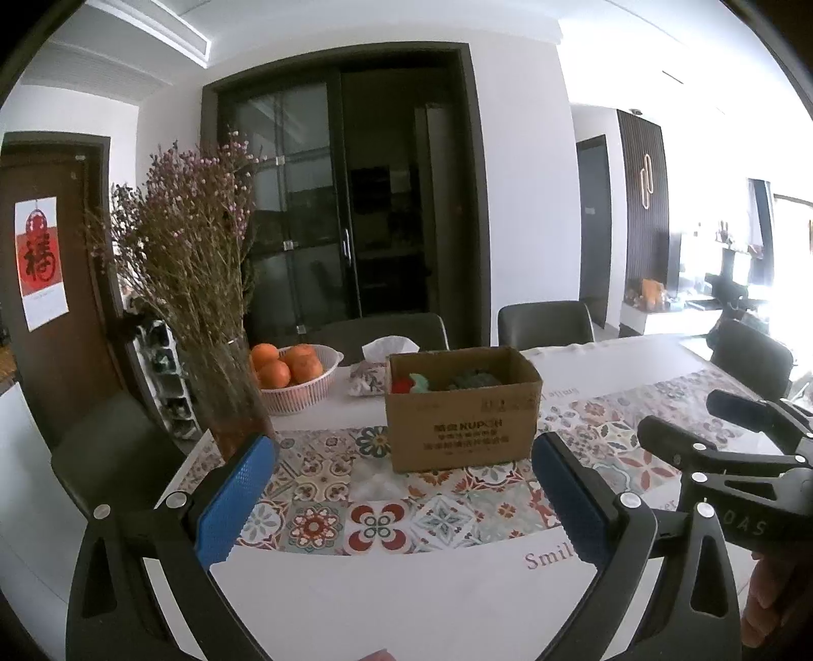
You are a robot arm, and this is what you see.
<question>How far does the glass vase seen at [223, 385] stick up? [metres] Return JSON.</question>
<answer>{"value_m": 0.241}</answer>
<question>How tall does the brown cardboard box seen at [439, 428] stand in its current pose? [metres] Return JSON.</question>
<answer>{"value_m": 0.149}</answer>
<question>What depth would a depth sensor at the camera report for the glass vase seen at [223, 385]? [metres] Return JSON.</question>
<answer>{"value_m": 0.431}</answer>
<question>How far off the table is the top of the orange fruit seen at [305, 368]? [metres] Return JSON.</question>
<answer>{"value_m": 0.114}</answer>
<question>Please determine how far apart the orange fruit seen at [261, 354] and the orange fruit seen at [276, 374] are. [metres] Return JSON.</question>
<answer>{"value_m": 0.143}</answer>
